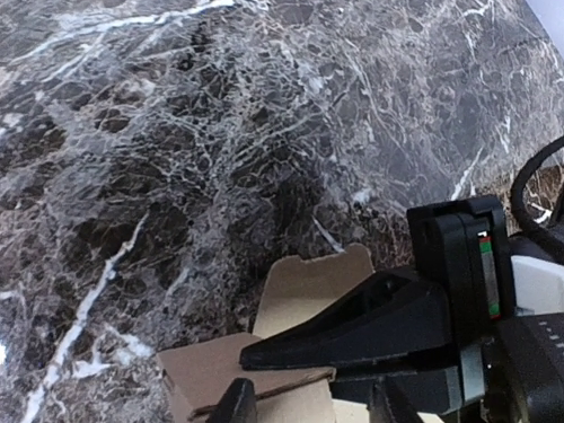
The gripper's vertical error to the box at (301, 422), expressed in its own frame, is 1 in down.
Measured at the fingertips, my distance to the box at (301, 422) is 1 in.
